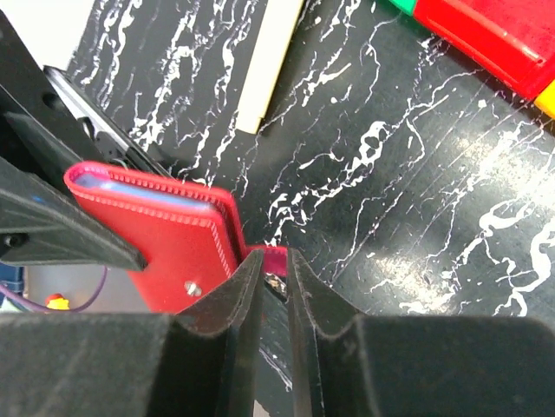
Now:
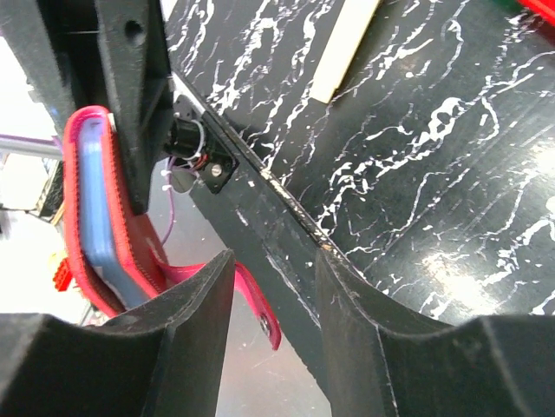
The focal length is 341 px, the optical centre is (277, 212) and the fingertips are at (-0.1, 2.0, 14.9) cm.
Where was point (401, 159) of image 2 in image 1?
[336, 187]
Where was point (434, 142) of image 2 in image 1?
[365, 167]
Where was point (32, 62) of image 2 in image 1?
out of view
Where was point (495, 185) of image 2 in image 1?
[429, 207]
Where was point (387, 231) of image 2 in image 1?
[331, 262]
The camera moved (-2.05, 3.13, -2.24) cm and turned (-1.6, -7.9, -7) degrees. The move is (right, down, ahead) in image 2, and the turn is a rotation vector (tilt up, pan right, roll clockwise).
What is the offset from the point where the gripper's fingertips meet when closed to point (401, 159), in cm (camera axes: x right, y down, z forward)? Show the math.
Match in image 1: (336, 187)
Lens distortion: small
With the camera's turn undone = (336, 187) rotated by (1.6, 7.9, 7) degrees = (389, 187)
Parallax in y = 187 - 159 = 28 px
Pixels from centre = 187 - 212 = -25 px
Depth = (focal length · move down - pixels from centre · move ahead) / parallax = (341 · 3.13 - (-25) · (-2.24)) / 28 = (1067.33 - 56) / 28 = 1011.33 / 28 = 36.1 cm
Right of the camera = (x - centre x) · depth / focal length = (401 - 277) · 36.1 / 341 = 13.1 cm
Down from the camera = (y - centre y) · depth / focal length = (159 - 212) · 36.1 / 341 = -5.6 cm
From the fingertips = (right, down, depth) - fingertips = (13.1, -5.6, 36.1) - (-0.1, 2.0, 14.9) = (13.2, -7.6, 21.2) cm
Would the fingertips close on that exact spot? no
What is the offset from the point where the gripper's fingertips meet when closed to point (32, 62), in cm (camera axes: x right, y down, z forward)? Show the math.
Match in image 1: out of view, so can't triangulate
Depth by eye ≈ 13.7 cm
Right of the camera ≈ -10.0 cm
Down from the camera ≈ -6.1 cm
From the fingertips = (right, down, depth) - fingertips = (-10.0, -6.1, 13.7) - (-0.1, 2.0, 14.9) = (-9.9, -8.1, -1.2) cm
Would the fingertips close on that exact spot? no
